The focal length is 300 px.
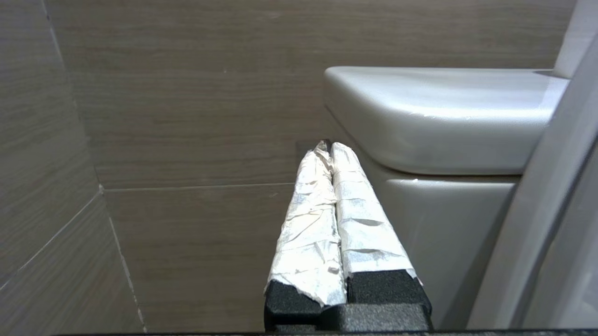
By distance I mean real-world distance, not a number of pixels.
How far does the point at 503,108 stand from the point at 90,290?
0.45m

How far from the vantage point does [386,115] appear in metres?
0.14

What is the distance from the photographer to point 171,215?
1.409ft

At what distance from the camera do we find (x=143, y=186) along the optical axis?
405 millimetres

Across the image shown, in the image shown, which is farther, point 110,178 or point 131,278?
point 131,278

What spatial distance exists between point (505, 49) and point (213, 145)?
39.0cm

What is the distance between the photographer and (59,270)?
1.030ft

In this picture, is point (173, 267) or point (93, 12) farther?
point (173, 267)

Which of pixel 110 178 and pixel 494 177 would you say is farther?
pixel 110 178

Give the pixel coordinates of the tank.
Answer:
[444,117]

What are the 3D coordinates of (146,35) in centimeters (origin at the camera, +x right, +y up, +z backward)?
(-16.7, 15.3, -32.9)

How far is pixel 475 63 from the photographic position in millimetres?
380

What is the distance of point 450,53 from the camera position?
1.219 ft

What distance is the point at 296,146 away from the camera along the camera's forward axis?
404 mm

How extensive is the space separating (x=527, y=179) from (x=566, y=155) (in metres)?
0.01

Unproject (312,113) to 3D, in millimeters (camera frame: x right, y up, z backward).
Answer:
(17, 78, -387)

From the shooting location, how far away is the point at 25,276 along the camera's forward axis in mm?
271

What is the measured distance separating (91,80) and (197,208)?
0.661 ft
